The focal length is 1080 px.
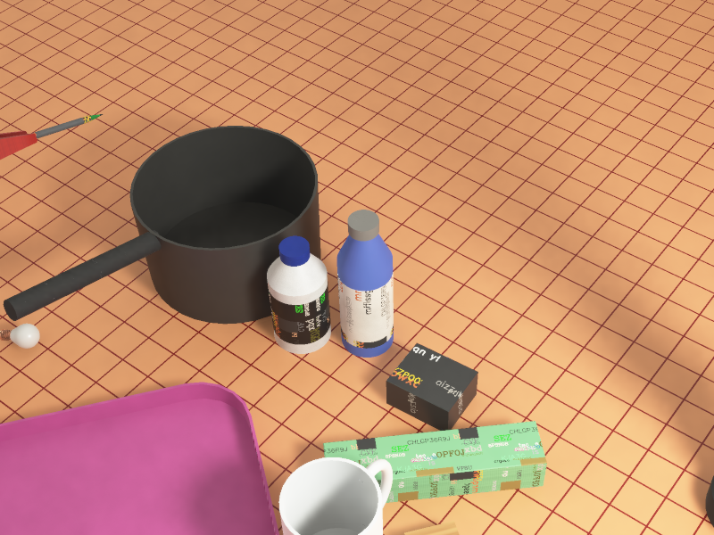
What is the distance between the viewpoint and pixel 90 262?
105.5 cm

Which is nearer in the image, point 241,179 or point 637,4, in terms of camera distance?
point 241,179

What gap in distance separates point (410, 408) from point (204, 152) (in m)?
0.392

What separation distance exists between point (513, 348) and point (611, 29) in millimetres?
615

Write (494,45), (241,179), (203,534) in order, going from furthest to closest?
(494,45)
(241,179)
(203,534)

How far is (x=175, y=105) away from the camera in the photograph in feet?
4.722

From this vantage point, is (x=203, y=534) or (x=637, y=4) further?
(x=637, y=4)

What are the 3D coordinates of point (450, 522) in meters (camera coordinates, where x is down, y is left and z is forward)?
(0.227, -0.083, 0.959)

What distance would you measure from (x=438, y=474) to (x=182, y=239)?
1.468 ft

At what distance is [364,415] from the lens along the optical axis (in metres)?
1.075

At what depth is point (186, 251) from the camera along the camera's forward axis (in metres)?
1.089

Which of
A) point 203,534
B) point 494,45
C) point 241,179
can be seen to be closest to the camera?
point 203,534

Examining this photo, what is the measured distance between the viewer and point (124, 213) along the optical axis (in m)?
1.294

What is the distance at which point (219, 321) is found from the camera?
1163mm

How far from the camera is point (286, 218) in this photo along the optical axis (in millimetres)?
1273

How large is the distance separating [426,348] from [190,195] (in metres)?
0.360

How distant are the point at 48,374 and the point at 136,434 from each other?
131 millimetres

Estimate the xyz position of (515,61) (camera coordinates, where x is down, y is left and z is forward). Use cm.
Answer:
(-28.2, -21.8, 148.5)

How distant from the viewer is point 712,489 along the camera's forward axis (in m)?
0.967

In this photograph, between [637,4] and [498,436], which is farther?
[637,4]

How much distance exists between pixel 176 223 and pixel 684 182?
0.610m

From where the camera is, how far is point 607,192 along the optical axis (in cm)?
129.4

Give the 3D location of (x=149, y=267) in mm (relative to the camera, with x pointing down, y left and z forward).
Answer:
(0, 226, 1180)
